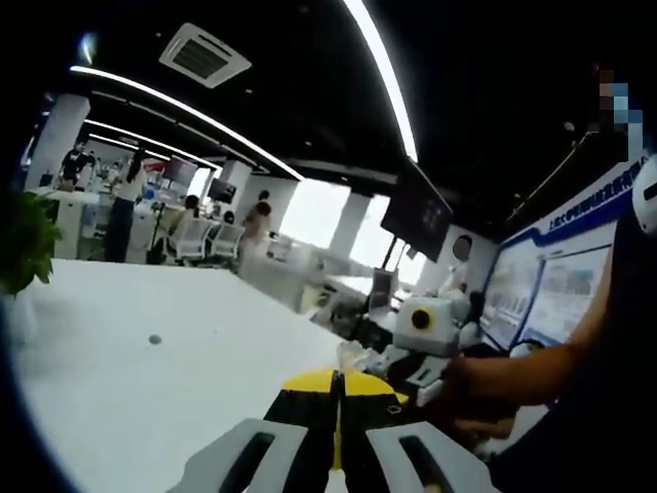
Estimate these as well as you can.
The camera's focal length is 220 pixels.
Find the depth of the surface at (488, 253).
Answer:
366 centimeters.
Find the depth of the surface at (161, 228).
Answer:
235 centimeters.
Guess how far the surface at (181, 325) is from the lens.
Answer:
51 centimeters.
